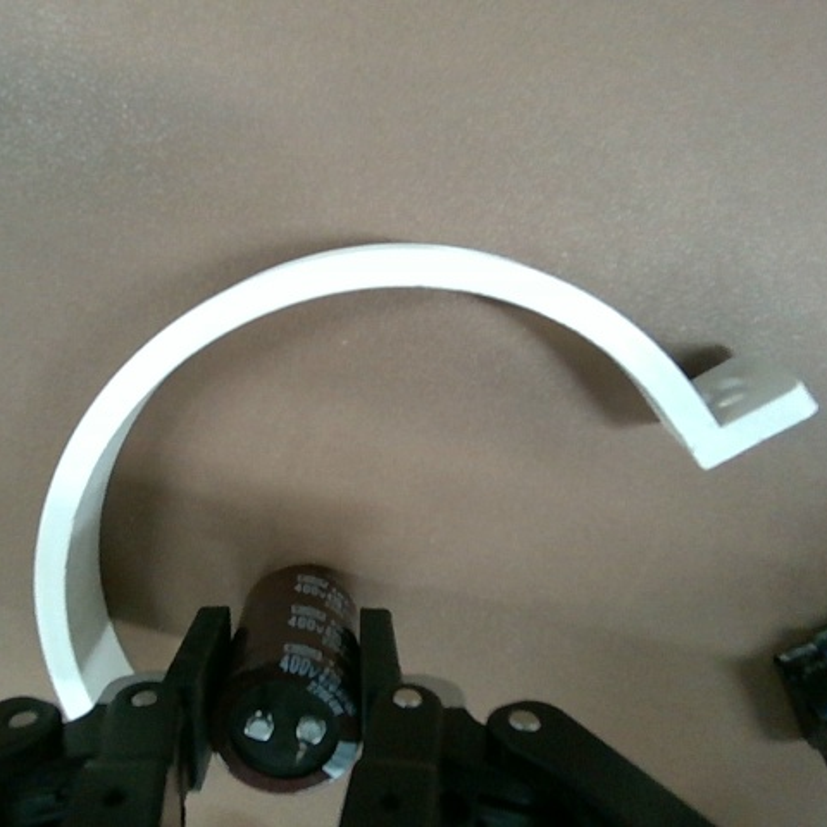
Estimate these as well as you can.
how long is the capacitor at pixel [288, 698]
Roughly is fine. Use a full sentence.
The longest side of the capacitor at pixel [288, 698] is approximately 5 cm.

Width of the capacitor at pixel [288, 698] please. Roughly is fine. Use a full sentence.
The capacitor at pixel [288, 698] measures 3 cm across.

